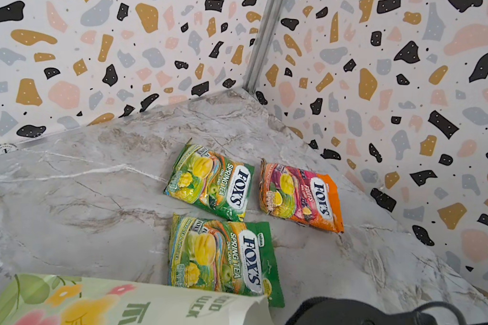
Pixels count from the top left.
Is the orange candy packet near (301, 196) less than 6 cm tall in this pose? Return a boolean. True
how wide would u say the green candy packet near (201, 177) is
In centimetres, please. Approximately 14.1 cm.
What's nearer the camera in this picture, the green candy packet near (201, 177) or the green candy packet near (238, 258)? The green candy packet near (238, 258) is nearer.
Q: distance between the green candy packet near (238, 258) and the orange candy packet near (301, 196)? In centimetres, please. Approximately 18.4 cm.
